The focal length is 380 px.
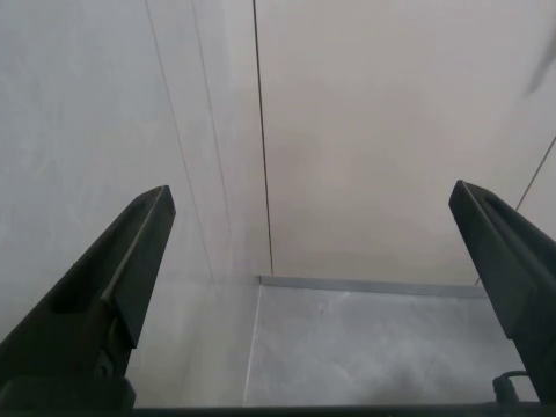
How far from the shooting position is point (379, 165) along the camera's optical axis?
55.8 cm

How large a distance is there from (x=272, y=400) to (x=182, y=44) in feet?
2.088

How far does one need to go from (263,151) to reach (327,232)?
0.201m

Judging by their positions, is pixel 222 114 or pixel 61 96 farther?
pixel 222 114

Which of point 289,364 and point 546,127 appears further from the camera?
point 289,364

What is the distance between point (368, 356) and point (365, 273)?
16.8 cm

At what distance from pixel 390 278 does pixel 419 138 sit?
0.330 metres

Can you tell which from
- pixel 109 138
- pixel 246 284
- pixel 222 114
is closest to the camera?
pixel 109 138

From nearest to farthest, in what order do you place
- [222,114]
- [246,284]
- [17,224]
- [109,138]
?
[17,224], [109,138], [222,114], [246,284]

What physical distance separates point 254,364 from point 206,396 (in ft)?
1.062

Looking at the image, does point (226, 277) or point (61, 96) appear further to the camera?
point (226, 277)

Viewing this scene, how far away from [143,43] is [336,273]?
60.5 cm

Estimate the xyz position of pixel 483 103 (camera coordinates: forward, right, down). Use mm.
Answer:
(473, 261, -133)

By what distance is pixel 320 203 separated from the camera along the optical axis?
2.038 ft

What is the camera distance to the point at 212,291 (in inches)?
17.09

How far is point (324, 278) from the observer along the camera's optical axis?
2.509ft

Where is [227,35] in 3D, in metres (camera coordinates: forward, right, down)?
(0.448, -0.059, -0.204)

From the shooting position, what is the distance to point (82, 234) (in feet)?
0.592

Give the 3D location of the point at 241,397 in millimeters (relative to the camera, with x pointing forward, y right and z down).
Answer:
(673, -65, 341)

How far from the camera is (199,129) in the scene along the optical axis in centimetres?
34.8

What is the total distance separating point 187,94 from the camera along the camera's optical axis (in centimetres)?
30.8

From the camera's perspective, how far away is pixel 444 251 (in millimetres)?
682

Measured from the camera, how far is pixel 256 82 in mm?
480
